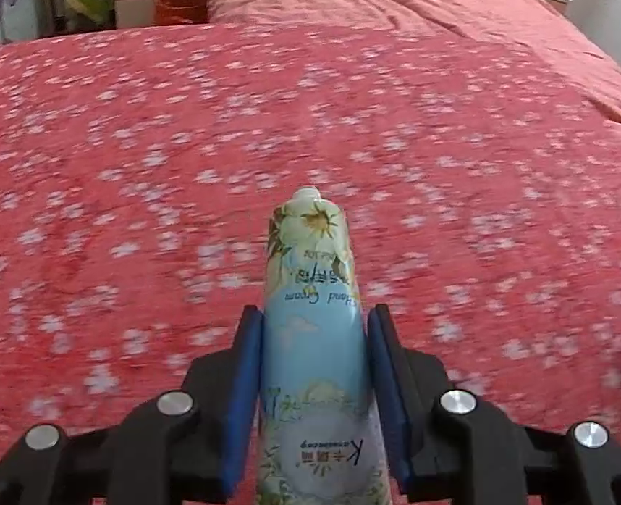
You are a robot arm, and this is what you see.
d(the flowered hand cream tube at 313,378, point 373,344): 1.8cm
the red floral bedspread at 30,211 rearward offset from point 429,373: 10.9cm
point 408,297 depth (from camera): 20.3cm
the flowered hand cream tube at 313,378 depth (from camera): 10.2cm
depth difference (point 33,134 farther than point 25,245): 5.3cm
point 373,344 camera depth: 11.0cm
